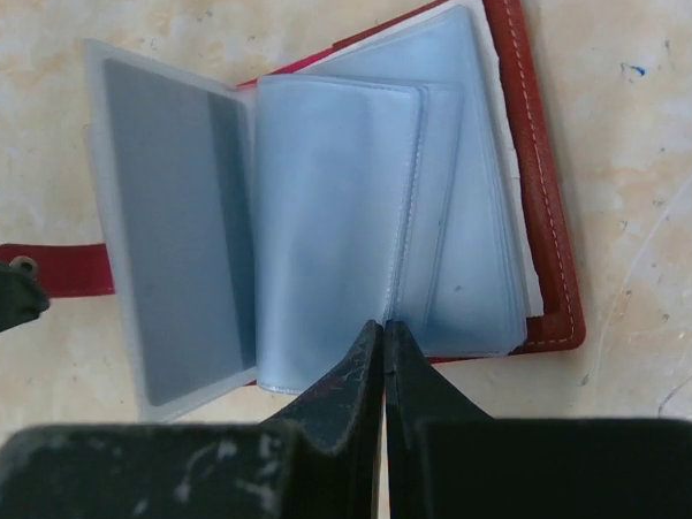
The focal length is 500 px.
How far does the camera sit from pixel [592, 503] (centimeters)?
About 2.9 cm.
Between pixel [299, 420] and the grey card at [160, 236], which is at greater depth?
The grey card at [160, 236] is farther.
